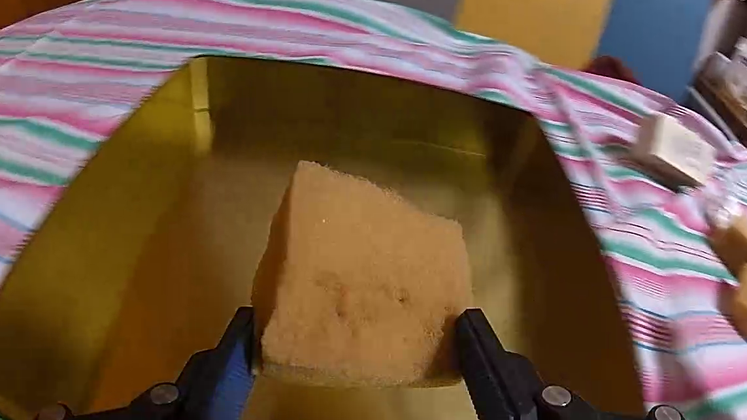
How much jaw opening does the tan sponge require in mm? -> Approx. 65 mm
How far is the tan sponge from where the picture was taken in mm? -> Approx. 112 mm
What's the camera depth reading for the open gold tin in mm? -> Approx. 193 mm
